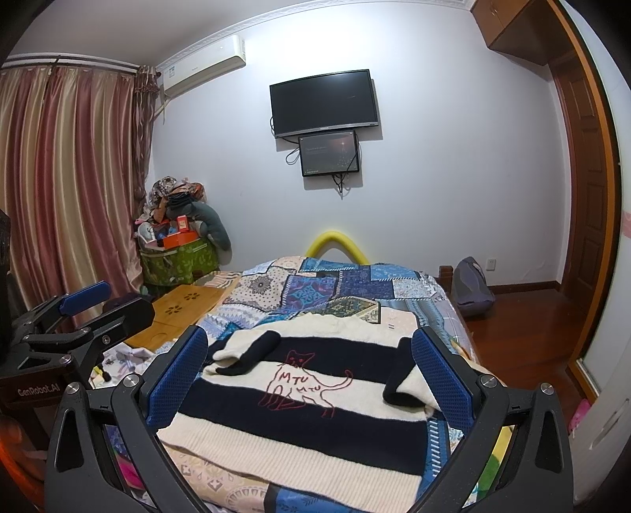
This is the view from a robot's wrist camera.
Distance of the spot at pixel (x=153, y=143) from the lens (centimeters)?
188.5

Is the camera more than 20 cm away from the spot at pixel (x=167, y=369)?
No

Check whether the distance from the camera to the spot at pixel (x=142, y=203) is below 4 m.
Yes

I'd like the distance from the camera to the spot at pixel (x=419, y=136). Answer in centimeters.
139.5

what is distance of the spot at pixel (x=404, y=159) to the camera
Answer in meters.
1.481

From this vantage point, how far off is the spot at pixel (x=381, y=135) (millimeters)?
1463

